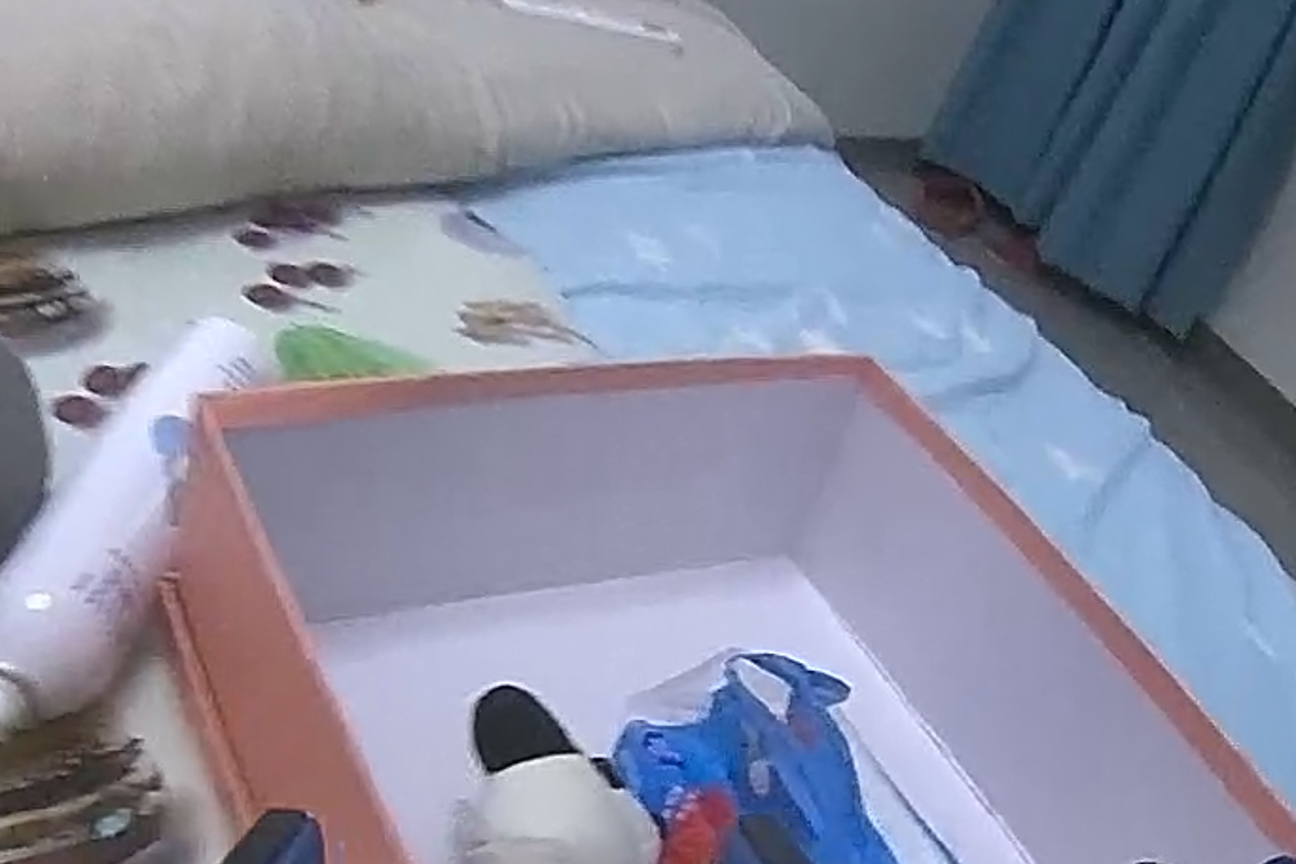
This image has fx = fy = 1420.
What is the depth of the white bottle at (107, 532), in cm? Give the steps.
True size ≈ 5.1 cm
Edge pixels: (54, 495), (163, 573)
Apparent size = √((163 - 54)² + (573 - 495)²) = 134 px
Distance from the camera = focal length × true size / apparent size = 1420 × 5.1 / 134 = 54.0 cm
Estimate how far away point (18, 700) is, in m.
0.464
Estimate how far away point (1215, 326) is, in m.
2.333
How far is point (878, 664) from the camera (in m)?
0.627
